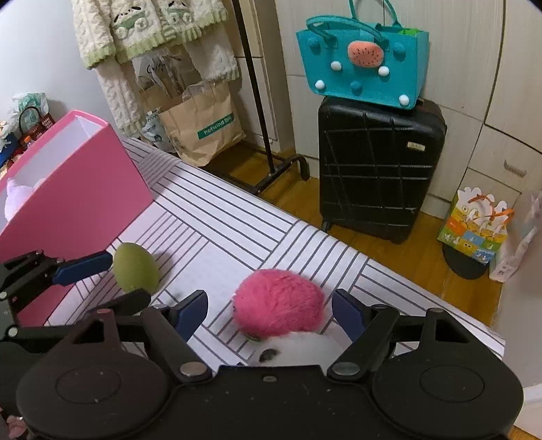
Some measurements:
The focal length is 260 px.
Of the spot at column 163, row 194 and the black suitcase at column 376, row 170, the one with the larger depth is the black suitcase at column 376, row 170.
The depth of the fluffy pink ball at column 280, row 304 is 5.1 inches.
The z-distance from the camera to the egg at column 134, row 269 is 6.9 inches.
The camera sees the teal felt bag at column 362, row 65 at a depth of 18.9 inches.
Between the paper bag at column 203, row 124 and the white plush at column 300, row 349, the nearer to the camera turns out to be the white plush.
Given the spot at column 359, row 98 and the pink box wall at column 82, row 190, the farther one from the lens is the spot at column 359, row 98.
The camera depth at the spot at column 192, row 93 is 38.0 inches.
Looking through the camera, the spot at column 382, row 400 is about 1.7 inches away.
